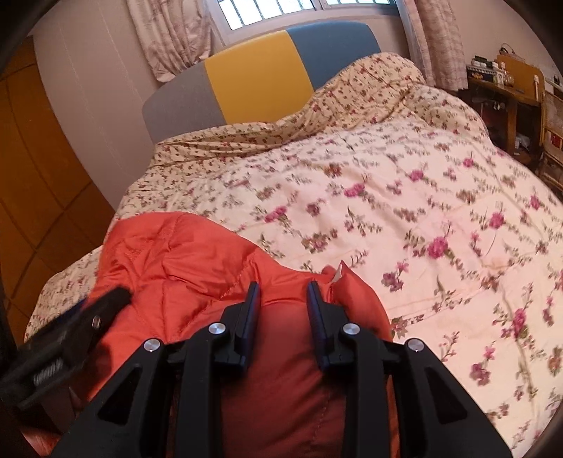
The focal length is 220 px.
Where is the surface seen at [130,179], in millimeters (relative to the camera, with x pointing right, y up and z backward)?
(-1151, 426, -1311)

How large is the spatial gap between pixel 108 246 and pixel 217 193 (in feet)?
0.768

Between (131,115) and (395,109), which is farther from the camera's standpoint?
(131,115)

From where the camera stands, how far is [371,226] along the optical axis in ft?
0.668

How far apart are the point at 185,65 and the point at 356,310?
3.966 ft

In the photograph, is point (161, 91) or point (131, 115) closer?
point (161, 91)

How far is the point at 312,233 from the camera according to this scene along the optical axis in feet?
0.736

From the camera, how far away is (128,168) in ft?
4.083

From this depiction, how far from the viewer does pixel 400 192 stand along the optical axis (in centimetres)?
22.0

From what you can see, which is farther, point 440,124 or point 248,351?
point 440,124

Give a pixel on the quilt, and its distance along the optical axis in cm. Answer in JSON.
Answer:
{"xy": [422, 211], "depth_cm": 19.1}

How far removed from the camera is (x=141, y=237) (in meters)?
0.147

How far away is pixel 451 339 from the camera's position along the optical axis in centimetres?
10.5

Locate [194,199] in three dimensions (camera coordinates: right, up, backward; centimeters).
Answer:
(-22.1, 9.1, -50.6)

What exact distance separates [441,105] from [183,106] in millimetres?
1010

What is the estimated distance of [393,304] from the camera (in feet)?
0.471

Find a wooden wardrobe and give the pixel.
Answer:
(32, 183)

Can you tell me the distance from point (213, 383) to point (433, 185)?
280 millimetres

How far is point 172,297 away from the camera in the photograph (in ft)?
0.380
